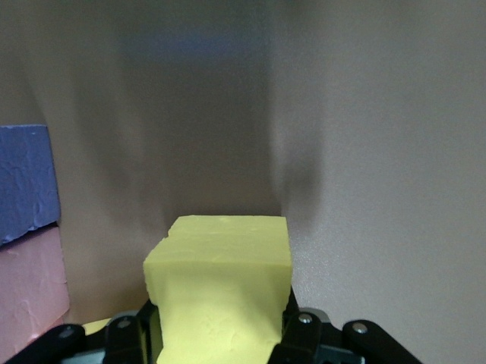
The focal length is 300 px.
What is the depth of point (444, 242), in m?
0.182
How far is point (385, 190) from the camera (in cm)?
17.8
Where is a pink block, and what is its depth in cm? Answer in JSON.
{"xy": [34, 299], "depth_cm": 17.1}
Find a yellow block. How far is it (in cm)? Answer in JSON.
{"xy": [218, 276], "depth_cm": 11.7}
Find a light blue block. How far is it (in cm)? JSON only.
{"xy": [29, 200], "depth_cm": 16.4}
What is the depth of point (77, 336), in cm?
10.3
